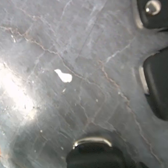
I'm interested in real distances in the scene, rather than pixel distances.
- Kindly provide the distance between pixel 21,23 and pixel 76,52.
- 4.0 cm
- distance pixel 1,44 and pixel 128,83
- 8.3 cm
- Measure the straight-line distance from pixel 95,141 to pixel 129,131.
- 2.0 cm
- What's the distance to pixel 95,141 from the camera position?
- 10.2 cm
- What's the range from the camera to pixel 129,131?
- 10.4 cm
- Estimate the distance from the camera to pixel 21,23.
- 10.1 cm
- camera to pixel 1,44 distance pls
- 10.3 cm
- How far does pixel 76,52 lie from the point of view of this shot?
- 10.1 cm
